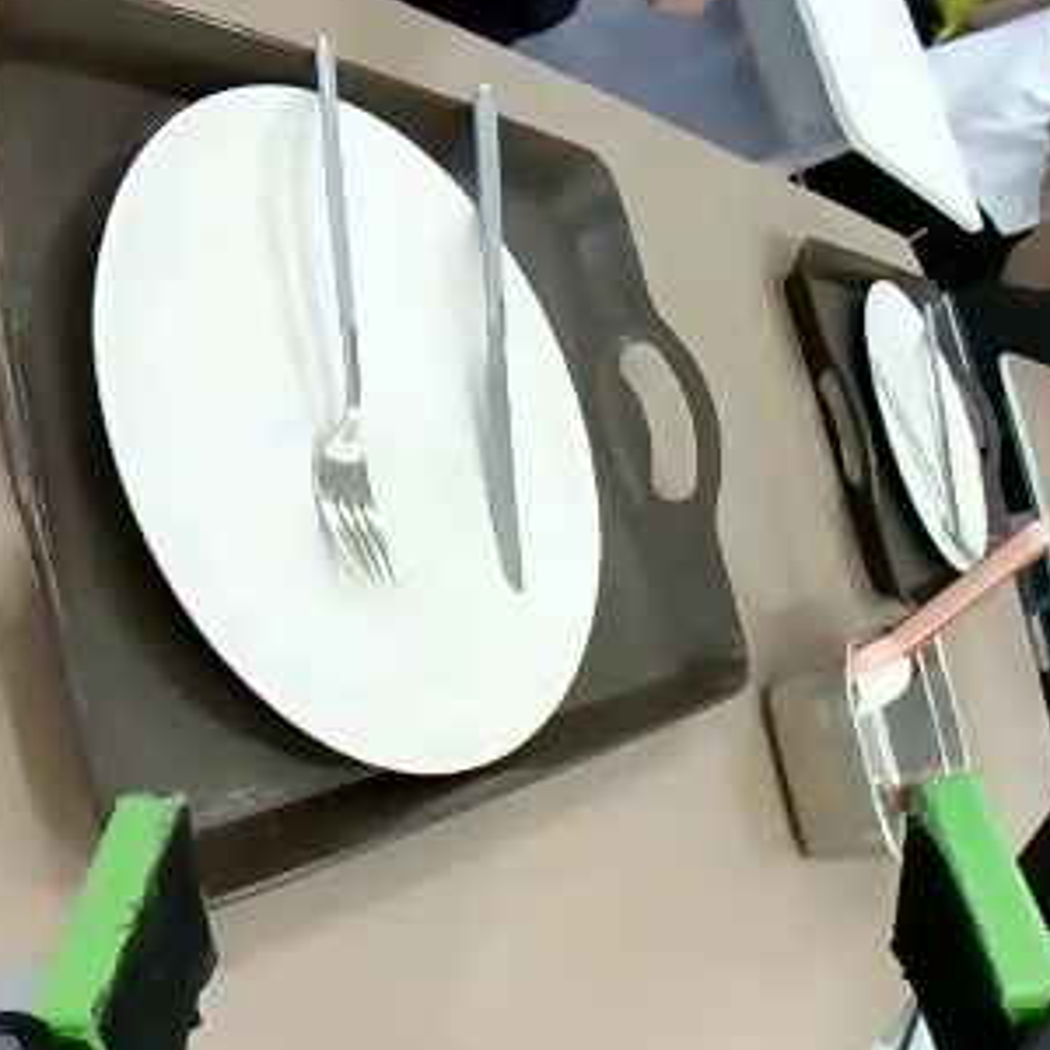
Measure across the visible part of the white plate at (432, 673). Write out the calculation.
Actual span ≈ 25.1 cm
Edges: (185, 109), (506, 750)
Span in pixels = √((506 - 185)² + (750 - 109)²) = 717 px
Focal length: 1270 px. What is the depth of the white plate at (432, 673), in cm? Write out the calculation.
Distance = focal length × actual span / span in pixels = 1270 × 25.1 / 717 = 44.5 cm
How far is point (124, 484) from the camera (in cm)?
34.0
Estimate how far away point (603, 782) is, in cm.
53.8
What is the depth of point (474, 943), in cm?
44.1
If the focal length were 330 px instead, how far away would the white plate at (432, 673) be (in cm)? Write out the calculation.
Distance = focal length × actual span / span in pixels = 330 × 25.1 / 717 = 11.6 cm
